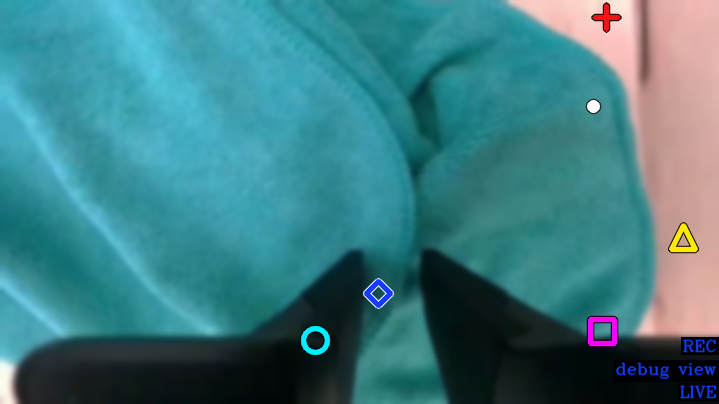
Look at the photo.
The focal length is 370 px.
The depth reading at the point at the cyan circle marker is 5.6 cm.
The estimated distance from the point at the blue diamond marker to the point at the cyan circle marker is 5.2 cm.
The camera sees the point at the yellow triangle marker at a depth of 11.1 cm.
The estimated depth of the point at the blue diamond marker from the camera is 10.6 cm.
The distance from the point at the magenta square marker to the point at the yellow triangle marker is 3.9 cm.
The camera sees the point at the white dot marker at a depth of 9.7 cm.
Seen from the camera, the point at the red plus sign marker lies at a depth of 10.5 cm.
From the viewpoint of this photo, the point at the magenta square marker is 10.9 cm away.
